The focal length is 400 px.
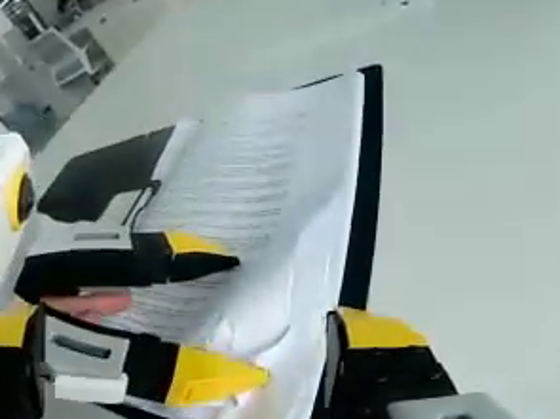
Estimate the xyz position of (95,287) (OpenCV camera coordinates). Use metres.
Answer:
(-0.105, 0.049, 0.216)

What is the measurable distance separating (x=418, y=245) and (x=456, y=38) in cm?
21.3

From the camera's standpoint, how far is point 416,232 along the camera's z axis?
0.728ft

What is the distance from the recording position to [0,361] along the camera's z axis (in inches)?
2.78

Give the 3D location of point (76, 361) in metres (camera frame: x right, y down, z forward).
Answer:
(-0.080, 0.068, 0.146)

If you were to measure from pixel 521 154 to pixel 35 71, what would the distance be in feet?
12.763

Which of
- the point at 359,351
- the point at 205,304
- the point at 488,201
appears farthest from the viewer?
the point at 205,304

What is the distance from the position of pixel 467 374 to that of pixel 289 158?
0.681 ft

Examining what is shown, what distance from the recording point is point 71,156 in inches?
22.96

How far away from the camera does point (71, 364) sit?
0.143m

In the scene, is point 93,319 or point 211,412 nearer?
point 211,412

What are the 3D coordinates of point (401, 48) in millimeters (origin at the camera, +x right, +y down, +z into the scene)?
(123, -146, 351)

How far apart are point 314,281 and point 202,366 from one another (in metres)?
0.076

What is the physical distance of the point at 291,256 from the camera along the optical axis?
23.8cm

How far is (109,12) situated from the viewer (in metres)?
2.495

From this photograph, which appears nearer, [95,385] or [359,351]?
[359,351]

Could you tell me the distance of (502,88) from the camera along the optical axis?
25.5 centimetres

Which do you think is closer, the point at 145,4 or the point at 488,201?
the point at 488,201

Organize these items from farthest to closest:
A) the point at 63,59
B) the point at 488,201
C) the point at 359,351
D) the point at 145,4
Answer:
the point at 63,59, the point at 145,4, the point at 488,201, the point at 359,351

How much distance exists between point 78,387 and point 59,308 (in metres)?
0.075

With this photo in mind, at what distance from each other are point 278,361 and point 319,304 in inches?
1.43

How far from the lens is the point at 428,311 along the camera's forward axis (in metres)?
0.188

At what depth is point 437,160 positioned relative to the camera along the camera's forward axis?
24.7 cm
